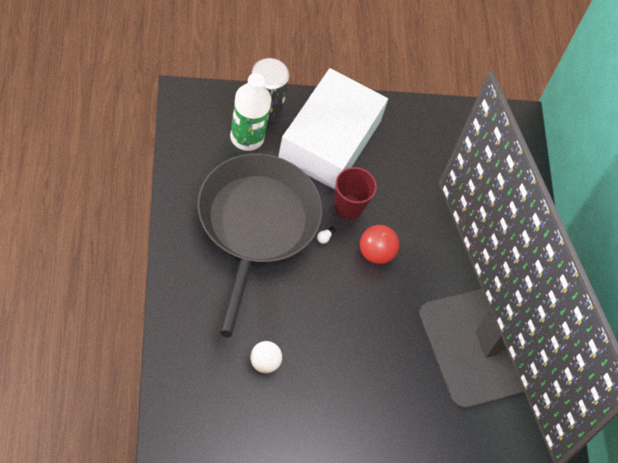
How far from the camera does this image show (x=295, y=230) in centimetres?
226.8

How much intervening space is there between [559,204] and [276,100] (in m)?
0.609

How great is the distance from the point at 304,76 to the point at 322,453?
1.542 m

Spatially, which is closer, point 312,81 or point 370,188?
point 370,188

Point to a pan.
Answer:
(257,214)

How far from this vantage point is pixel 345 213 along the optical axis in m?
2.274

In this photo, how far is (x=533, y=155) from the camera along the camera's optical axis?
2435 mm

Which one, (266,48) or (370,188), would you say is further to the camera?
(266,48)

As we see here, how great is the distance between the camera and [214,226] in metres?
2.248

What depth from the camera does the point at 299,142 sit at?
227.3 cm

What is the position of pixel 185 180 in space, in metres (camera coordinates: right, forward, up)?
(-0.244, 2.293, 0.100)

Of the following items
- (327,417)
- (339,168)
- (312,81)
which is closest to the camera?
(327,417)

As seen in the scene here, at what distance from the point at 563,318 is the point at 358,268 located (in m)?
0.532

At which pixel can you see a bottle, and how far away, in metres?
[250, 114], 2.236 metres

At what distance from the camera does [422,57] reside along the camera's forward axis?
11.307 feet

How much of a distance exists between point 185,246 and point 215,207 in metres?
0.104

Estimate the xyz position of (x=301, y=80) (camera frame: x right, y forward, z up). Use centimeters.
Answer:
(-2.1, 334.7, 43.4)

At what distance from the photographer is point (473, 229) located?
82.29 inches

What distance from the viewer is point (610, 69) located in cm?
212.0
